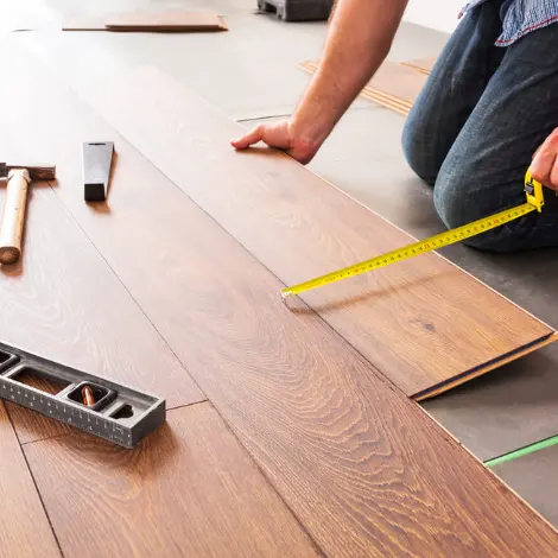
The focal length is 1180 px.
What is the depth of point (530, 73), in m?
2.02
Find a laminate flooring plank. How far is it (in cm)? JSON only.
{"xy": [319, 239], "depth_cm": 185.1}
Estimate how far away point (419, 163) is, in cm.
234.4
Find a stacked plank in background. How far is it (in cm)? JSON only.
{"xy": [150, 21], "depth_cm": 358.4}
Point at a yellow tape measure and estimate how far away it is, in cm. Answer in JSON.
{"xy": [431, 242], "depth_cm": 181.2}
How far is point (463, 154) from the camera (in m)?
2.11
